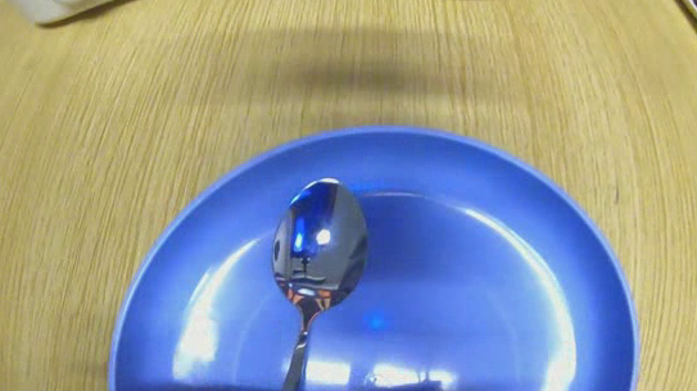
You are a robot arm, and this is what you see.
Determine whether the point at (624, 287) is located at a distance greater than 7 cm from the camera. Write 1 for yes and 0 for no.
1
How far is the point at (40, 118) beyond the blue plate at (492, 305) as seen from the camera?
Approximately 4.5 cm.
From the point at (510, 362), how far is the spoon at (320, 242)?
Approximately 9.4 cm.
